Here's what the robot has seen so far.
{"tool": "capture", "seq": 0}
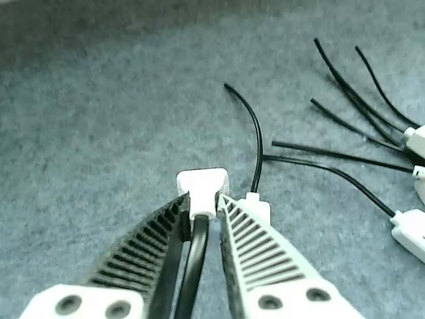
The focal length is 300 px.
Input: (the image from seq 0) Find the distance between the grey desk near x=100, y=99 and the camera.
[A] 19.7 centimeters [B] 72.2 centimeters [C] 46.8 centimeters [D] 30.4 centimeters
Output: [D] 30.4 centimeters
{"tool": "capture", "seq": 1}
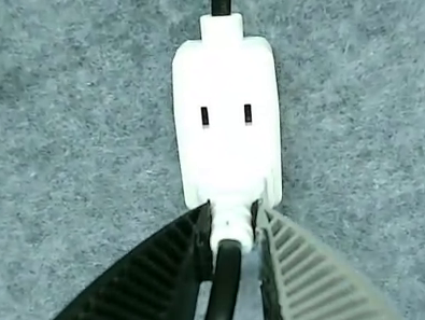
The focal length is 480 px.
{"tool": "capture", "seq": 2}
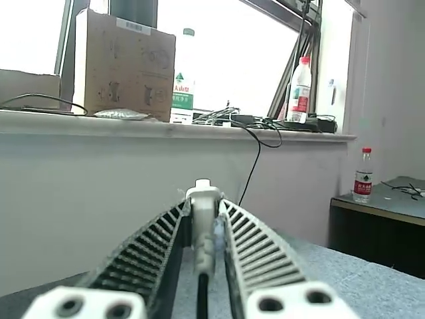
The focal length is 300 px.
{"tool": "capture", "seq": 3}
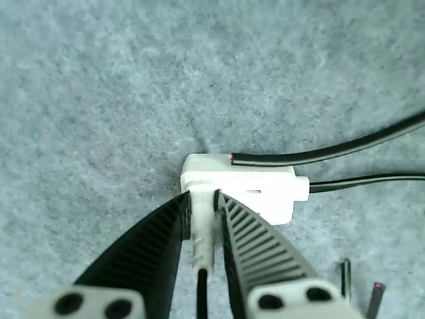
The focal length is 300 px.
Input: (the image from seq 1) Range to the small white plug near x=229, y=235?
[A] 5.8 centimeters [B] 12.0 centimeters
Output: [B] 12.0 centimeters
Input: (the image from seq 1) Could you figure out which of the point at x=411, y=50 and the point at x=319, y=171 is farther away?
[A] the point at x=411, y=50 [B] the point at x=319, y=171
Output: [B] the point at x=319, y=171
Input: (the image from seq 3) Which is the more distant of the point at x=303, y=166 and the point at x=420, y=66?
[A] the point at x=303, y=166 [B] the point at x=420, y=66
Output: [A] the point at x=303, y=166
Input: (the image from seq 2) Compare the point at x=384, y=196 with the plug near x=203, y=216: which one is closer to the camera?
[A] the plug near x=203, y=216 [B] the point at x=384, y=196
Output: [A] the plug near x=203, y=216
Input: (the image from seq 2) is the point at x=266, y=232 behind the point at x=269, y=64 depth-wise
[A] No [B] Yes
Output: [A] No
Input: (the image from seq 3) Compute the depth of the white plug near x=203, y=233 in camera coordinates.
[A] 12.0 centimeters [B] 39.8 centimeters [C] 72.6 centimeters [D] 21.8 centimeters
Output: [A] 12.0 centimeters
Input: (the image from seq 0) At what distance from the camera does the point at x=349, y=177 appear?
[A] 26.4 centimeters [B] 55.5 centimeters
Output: [A] 26.4 centimeters
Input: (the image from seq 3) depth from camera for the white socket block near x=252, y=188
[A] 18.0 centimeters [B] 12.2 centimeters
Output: [B] 12.2 centimeters
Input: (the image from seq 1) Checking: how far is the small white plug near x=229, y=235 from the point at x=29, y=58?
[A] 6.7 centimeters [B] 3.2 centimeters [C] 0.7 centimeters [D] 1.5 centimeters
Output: [A] 6.7 centimeters
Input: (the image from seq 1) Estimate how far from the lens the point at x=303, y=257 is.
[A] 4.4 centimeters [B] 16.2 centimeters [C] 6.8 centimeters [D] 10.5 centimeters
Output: [D] 10.5 centimeters
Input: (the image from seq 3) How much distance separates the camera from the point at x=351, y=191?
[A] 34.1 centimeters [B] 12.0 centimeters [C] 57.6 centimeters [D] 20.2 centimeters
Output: [B] 12.0 centimeters
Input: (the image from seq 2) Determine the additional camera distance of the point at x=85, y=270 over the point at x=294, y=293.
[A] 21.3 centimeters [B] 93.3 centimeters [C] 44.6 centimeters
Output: [C] 44.6 centimeters
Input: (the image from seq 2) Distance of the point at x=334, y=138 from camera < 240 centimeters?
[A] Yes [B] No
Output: [A] Yes
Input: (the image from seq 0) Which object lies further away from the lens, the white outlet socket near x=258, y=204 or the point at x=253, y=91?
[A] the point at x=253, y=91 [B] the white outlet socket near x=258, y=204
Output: [A] the point at x=253, y=91
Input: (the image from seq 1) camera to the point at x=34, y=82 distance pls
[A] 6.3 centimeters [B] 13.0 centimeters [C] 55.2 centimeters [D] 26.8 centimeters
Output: [B] 13.0 centimeters
